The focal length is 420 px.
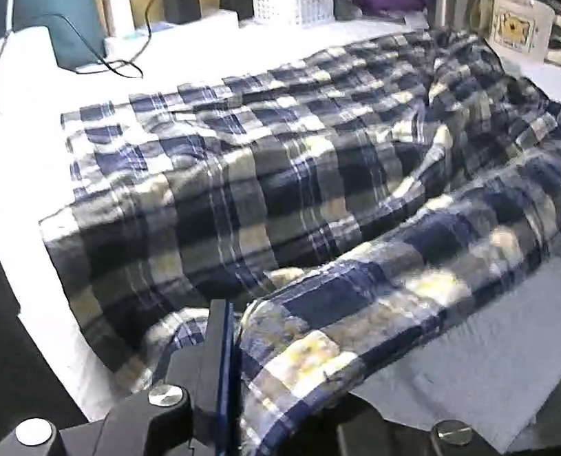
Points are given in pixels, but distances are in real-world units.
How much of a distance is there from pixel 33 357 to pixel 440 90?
0.370m

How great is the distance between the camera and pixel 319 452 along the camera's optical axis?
76 millimetres

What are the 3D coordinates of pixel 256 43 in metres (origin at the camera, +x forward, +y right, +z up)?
(0.515, -0.029, 0.242)

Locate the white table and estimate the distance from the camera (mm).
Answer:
[26, 137], 341 mm

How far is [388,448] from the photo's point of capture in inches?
2.71

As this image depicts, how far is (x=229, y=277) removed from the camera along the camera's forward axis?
0.201 metres

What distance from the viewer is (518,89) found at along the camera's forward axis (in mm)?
370

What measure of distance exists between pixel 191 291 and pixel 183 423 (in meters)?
0.119

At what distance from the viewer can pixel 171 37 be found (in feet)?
1.631

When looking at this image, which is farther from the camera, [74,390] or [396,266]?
[74,390]

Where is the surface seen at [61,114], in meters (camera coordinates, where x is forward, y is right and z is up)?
(0.345, -0.203, 0.105)

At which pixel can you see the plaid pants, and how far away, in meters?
(314, 163), 0.227 meters

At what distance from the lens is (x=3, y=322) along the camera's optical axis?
0.188 m

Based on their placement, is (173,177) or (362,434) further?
(173,177)

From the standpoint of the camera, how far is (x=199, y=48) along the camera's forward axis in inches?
19.94

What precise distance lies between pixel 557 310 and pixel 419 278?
0.512ft

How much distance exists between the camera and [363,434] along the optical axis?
0.239 feet

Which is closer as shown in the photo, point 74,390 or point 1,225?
point 74,390

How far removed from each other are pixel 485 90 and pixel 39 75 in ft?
1.575
